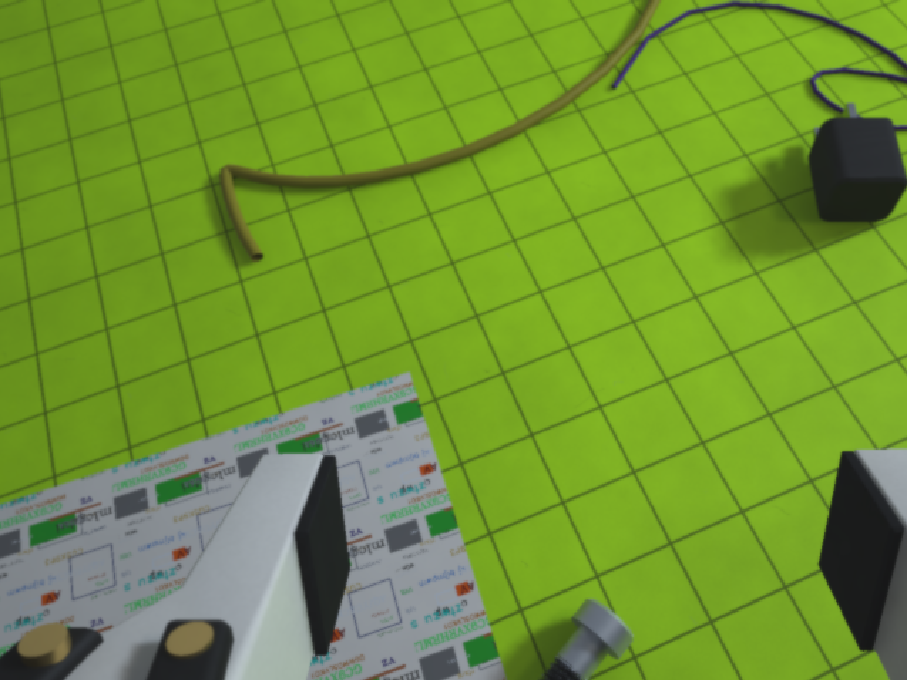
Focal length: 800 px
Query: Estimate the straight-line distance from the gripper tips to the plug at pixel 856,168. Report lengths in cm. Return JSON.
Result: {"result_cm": 34.6}
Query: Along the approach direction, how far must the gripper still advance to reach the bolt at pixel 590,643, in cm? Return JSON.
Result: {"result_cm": 13.3}
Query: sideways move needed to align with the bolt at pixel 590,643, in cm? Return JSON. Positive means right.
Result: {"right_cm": 1.8}
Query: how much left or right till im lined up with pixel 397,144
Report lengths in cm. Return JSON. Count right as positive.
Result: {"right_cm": -8.1}
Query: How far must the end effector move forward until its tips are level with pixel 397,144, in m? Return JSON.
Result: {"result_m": 0.379}
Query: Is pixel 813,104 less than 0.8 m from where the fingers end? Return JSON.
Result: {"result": true}
